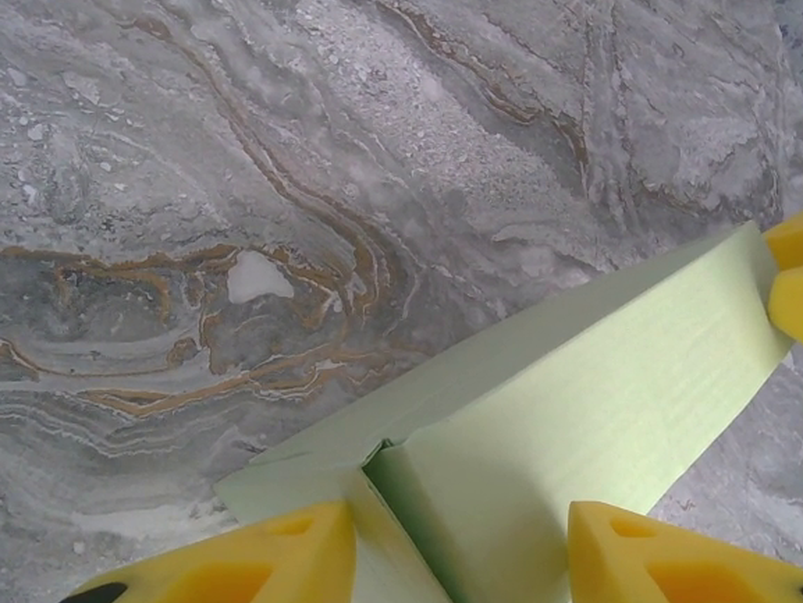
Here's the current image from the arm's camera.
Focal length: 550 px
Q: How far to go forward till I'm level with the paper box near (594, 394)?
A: 2.5 cm
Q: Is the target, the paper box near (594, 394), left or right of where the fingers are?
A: Right
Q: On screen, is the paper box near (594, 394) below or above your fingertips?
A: Above
